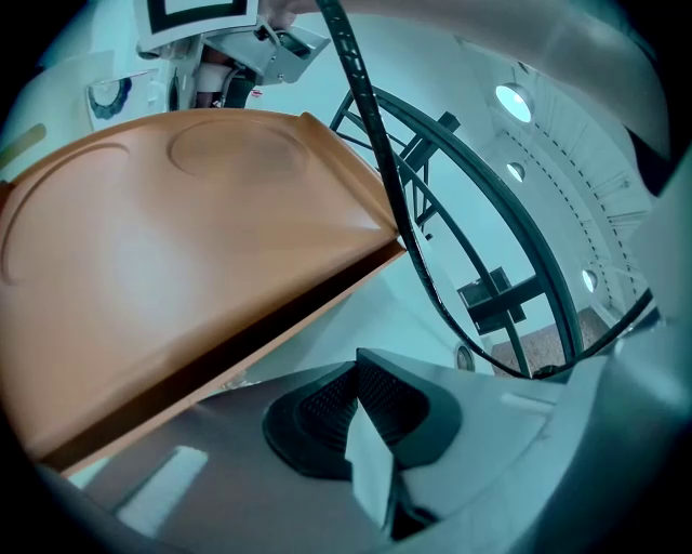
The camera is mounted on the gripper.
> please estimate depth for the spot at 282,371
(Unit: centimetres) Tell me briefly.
The z-distance from the camera to the spot at 282,371 is 9.3 cm.
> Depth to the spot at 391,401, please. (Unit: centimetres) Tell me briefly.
From where the picture was taken, the spot at 391,401 is about 7.3 cm away.
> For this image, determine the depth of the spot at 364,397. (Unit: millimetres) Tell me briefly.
The depth of the spot at 364,397 is 97 mm.
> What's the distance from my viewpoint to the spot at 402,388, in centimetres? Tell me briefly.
The spot at 402,388 is at a depth of 6.7 cm.
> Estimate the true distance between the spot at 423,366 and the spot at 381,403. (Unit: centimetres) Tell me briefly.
Straight-line distance, the spot at 423,366 to the spot at 381,403: 3.4 cm.
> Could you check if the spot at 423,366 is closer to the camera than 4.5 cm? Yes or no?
no
